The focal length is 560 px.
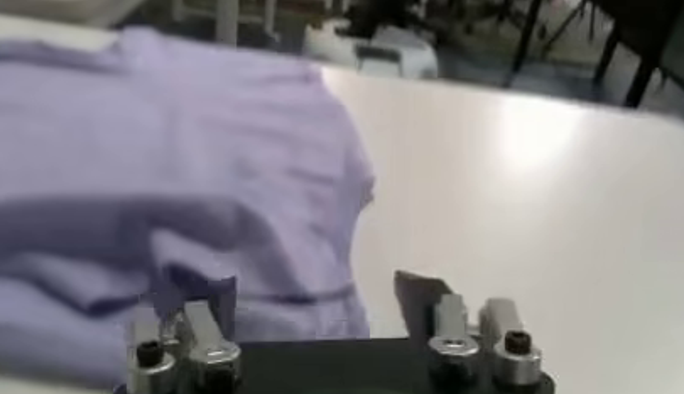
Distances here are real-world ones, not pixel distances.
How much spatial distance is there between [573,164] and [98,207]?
1.066 feet

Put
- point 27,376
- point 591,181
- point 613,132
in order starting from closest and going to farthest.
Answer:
point 27,376 → point 591,181 → point 613,132

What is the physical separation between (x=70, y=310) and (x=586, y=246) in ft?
0.910

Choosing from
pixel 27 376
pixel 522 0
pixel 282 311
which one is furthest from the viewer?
pixel 522 0

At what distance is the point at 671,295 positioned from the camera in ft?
0.994

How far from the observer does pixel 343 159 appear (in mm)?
371

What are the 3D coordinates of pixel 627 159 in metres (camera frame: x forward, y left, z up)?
(0.436, -0.222, 0.029)

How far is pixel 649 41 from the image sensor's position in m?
1.923

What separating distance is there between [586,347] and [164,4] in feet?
10.732

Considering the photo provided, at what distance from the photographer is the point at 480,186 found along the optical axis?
0.370m

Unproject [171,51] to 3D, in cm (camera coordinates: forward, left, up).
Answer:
(48.6, 14.9, 12.6)

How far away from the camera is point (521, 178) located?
386 millimetres

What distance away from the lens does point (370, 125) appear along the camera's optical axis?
1.384 ft

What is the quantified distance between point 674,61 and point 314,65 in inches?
91.75

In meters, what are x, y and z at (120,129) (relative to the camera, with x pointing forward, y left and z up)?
(0.364, 0.145, 0.044)

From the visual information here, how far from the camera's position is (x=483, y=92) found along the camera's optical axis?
1.677ft

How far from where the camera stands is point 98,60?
443mm

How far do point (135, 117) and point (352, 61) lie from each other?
1801 mm

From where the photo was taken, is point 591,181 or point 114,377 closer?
point 114,377

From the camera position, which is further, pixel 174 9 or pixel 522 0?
pixel 522 0

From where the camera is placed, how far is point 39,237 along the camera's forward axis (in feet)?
0.839

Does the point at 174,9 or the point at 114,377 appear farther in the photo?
the point at 174,9

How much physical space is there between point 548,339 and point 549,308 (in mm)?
22
